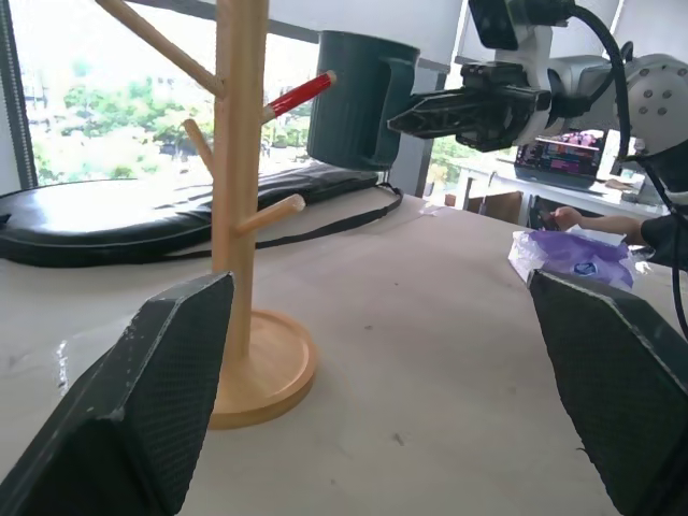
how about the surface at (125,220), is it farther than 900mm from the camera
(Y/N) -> N
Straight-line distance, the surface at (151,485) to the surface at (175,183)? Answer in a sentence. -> The segment joining the surface at (151,485) and the surface at (175,183) has a length of 642mm.
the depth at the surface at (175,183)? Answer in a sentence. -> The estimated depth of the surface at (175,183) from the camera is 644mm.
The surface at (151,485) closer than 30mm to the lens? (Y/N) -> N
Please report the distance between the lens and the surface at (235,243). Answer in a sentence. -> The surface at (235,243) has a depth from the camera of 234mm.
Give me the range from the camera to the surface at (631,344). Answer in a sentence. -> Along the camera's viewing axis, the surface at (631,344) is 68mm out.
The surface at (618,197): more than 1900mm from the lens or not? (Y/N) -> N
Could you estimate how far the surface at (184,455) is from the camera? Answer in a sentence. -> The estimated depth of the surface at (184,455) from the camera is 73mm.
